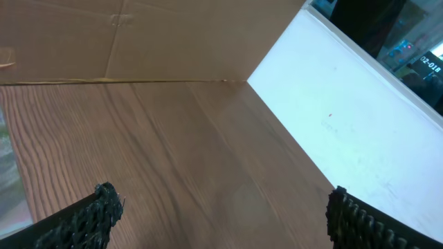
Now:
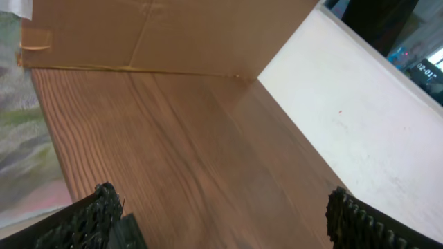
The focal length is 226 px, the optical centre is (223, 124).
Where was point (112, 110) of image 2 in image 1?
[83, 125]
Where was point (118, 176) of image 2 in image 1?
[84, 196]
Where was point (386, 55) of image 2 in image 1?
[376, 56]
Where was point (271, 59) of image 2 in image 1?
[260, 61]
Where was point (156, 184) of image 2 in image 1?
[126, 202]
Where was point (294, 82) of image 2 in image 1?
[283, 85]
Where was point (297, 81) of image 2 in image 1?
[286, 84]
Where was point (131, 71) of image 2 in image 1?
[108, 82]
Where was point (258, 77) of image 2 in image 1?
[248, 80]
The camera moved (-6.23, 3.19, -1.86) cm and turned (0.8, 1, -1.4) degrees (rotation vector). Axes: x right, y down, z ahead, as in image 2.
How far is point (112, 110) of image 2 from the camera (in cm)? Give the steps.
In image 1: (83, 125)
Lens distortion: small
With the camera's turn undone = (83, 125) rotated by (-0.8, -1, 1.4) degrees = (77, 125)
Disparity in x = 77 - 112 = -35 px
Pixels from centre = 77 - 223 = -146 px
Depth = (focal length × move right - pixels from centre × move ahead) / disparity = (226 × (-6.23) - (-146) × (-1.86)) / (-35) = (-1407.98 - 271.56) / (-35) = -1679.54 / (-35) = 48.0 cm
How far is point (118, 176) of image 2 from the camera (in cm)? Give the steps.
In image 1: (84, 196)
Lens distortion: small
With the camera's turn undone = (84, 196) rotated by (-0.8, -1, 1.4) degrees = (76, 197)
Disparity in x = 76 - 118 = -42 px
Pixels from centre = 76 - 223 = -147 px
Depth = (focal length × move right - pixels from centre × move ahead) / disparity = (226 × (-6.23) - (-147) × (-1.86)) / (-42) = (-1407.98 - 273.42) / (-42) = -1681.4 / (-42) = 40.0 cm
